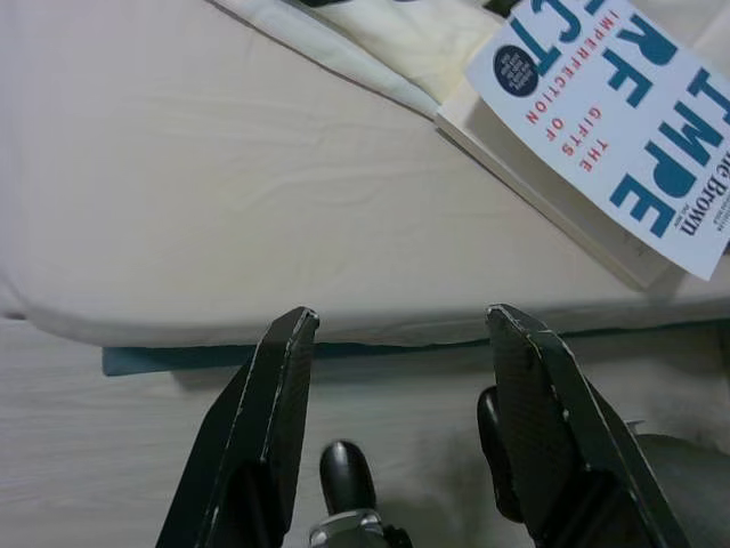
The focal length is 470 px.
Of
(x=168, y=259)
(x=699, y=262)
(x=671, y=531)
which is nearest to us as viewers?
(x=671, y=531)

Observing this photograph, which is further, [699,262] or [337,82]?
[337,82]

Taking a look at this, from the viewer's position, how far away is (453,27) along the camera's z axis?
0.298 metres

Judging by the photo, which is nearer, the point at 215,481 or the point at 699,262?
the point at 215,481

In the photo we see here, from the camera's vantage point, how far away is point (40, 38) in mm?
318

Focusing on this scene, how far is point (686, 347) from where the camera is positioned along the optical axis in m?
0.849

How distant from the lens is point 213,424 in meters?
0.073

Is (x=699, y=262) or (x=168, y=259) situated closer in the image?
(x=699, y=262)

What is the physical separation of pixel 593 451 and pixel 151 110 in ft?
1.096

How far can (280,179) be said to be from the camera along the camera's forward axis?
1.016 feet

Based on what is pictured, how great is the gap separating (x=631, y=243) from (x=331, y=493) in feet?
1.642

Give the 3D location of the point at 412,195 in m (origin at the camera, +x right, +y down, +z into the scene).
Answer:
(0.028, -0.053, 0.313)

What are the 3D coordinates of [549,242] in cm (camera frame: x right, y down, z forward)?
(12.0, -2.2, 31.1)

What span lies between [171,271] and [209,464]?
252 millimetres

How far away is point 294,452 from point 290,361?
0.054 feet

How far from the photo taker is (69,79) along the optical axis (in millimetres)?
314

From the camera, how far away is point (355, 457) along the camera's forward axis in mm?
656

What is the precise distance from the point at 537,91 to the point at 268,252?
0.190 meters

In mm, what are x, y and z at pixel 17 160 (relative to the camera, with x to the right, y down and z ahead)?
(-232, -76, 304)

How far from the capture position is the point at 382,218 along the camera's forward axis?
31.0 centimetres

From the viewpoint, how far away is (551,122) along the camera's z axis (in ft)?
0.871

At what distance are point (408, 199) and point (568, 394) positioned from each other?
247 millimetres

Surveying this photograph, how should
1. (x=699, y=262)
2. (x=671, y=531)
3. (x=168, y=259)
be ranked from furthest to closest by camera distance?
(x=168, y=259) > (x=699, y=262) > (x=671, y=531)
